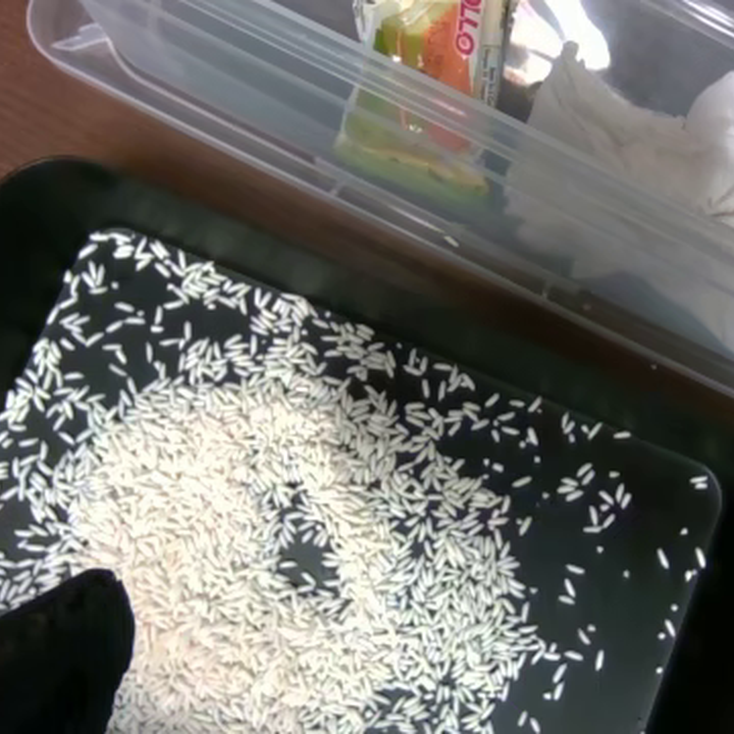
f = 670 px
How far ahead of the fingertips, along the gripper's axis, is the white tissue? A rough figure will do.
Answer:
0.15 m
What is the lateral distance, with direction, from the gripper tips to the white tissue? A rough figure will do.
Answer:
right by 0.08 m
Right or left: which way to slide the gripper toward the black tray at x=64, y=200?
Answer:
left
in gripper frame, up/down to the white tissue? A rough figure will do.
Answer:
up by 0.04 m
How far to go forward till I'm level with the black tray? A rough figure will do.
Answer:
0.14 m
